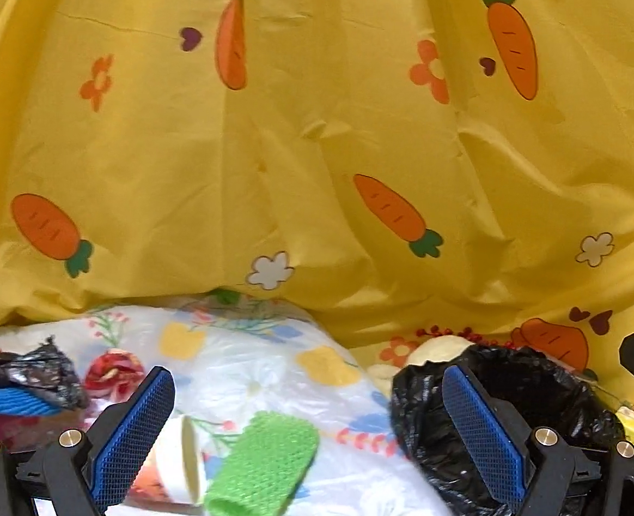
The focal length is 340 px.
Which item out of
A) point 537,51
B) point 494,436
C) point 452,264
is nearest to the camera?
point 494,436

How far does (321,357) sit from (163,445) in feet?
0.805

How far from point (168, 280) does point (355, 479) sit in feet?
1.134

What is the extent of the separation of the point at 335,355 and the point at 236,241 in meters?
0.190

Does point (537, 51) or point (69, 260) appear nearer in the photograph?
point (537, 51)

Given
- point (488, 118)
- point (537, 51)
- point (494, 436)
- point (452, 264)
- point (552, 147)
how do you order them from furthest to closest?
1. point (452, 264)
2. point (488, 118)
3. point (552, 147)
4. point (537, 51)
5. point (494, 436)

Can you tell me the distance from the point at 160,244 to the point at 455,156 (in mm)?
395

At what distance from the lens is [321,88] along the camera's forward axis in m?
0.453

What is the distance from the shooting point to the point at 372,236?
54.1cm

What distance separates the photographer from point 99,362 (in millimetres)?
228

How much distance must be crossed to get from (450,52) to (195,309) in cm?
53.6

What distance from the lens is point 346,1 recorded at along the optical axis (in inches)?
14.17

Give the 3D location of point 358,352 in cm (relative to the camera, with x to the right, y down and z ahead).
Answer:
(7.8, 17.5, 59.8)

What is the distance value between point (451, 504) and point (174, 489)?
0.210 m

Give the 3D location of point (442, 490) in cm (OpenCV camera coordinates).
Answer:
(10.5, 18.9, 20.9)

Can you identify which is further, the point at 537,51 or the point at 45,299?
the point at 45,299

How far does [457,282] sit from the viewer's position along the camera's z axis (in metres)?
0.502

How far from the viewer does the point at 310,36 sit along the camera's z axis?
1.386 feet

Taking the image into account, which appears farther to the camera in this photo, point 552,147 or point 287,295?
point 287,295

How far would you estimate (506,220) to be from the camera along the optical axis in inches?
17.14

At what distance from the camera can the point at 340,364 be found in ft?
1.285

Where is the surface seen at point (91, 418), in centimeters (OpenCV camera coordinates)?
(-20.2, 14.1, 22.1)

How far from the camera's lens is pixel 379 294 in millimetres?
577
